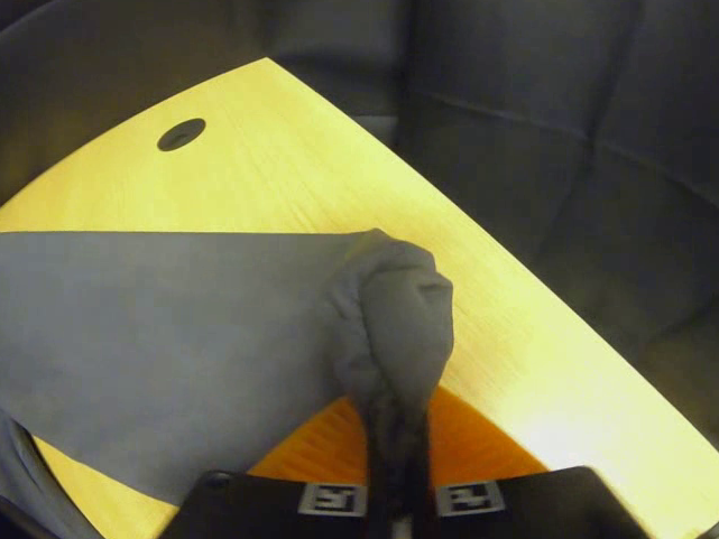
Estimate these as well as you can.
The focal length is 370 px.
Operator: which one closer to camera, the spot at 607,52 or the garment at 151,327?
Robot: the garment at 151,327
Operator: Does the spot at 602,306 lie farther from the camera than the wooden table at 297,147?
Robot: yes
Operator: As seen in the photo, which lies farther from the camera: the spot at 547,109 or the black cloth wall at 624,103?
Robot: the spot at 547,109
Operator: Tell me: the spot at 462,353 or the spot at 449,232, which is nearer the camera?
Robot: the spot at 462,353
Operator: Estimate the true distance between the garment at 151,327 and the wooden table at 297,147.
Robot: approximately 177 millimetres
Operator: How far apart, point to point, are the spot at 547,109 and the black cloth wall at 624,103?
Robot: approximately 87 millimetres
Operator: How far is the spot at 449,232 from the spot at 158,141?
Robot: approximately 298 millimetres
